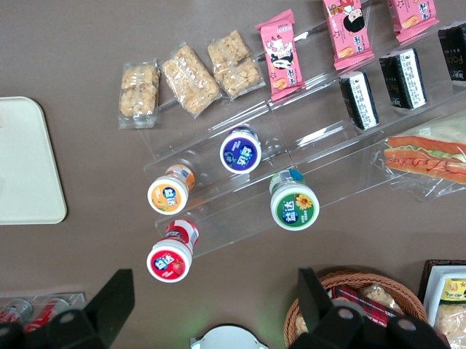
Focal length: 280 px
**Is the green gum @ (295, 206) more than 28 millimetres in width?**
Yes

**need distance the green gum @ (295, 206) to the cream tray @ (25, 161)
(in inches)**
22.2 inches

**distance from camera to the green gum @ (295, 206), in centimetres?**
32.1 centimetres

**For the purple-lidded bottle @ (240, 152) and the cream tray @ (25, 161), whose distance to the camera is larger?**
The cream tray

